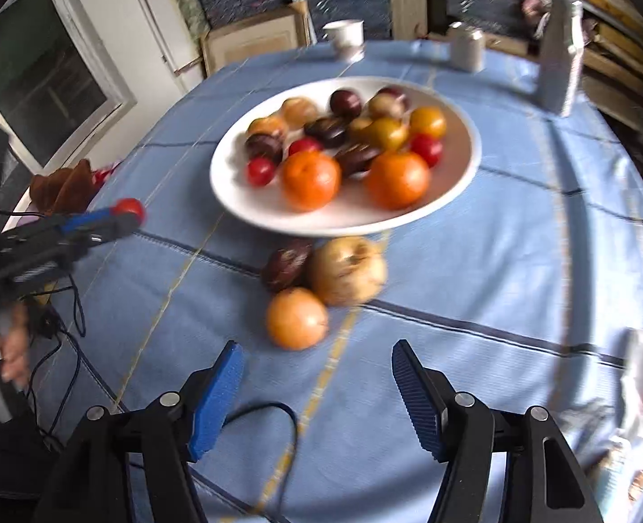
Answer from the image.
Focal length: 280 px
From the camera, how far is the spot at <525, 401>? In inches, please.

4.8

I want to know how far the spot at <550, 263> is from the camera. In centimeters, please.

16.5

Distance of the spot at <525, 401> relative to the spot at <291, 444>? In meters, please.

0.152

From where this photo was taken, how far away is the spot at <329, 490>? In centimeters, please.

12.3

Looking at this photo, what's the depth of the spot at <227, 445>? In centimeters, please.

14.7

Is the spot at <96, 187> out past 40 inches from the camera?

Nope.

